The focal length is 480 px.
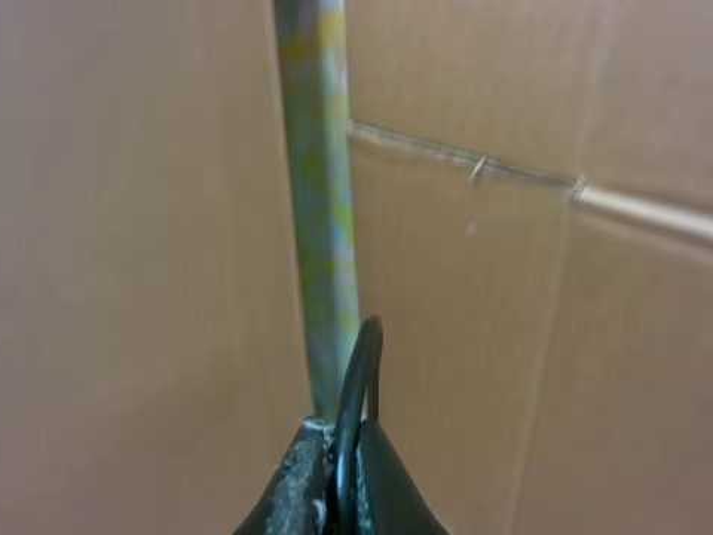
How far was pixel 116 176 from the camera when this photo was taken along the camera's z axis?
33.0cm

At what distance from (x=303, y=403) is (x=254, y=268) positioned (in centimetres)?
19.3

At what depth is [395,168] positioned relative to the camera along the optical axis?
0.40 m

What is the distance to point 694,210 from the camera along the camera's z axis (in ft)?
0.81

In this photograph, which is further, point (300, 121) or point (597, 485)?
point (300, 121)

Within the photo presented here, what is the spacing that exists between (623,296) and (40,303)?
0.38 m

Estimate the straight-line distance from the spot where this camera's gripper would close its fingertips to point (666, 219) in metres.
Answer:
0.24

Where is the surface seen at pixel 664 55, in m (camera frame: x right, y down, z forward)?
(0.149, -0.103, 0.231)

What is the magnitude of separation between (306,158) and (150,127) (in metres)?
0.15

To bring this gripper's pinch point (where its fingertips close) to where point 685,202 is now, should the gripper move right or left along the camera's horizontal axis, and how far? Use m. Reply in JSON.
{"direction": "right", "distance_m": 0.171}

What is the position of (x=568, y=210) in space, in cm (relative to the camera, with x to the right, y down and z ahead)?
(13.2, -3.6, 30.0)

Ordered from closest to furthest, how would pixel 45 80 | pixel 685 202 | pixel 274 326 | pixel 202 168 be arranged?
pixel 685 202, pixel 45 80, pixel 202 168, pixel 274 326

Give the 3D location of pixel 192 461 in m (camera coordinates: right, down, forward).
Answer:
(-0.159, 0.187, 0.465)

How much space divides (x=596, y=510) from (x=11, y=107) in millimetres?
499

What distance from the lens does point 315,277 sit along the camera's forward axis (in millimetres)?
505

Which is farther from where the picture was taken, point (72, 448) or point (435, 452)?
point (435, 452)

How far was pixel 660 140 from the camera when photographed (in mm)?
246

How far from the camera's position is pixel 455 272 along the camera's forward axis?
397 millimetres

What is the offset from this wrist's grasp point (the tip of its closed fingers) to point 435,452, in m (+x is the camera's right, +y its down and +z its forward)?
(0.089, 0.171, 0.441)

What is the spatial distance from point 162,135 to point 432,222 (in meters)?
0.21

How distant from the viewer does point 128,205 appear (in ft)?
1.12

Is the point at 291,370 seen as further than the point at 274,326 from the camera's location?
Yes

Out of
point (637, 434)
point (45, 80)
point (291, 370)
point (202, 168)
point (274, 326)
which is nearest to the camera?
point (45, 80)

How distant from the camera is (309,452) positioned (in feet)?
0.25

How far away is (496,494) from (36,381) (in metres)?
0.42

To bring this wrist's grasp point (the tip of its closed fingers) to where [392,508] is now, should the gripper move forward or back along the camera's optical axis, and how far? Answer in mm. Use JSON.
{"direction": "back", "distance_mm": 34}

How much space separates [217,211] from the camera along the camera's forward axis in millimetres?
393
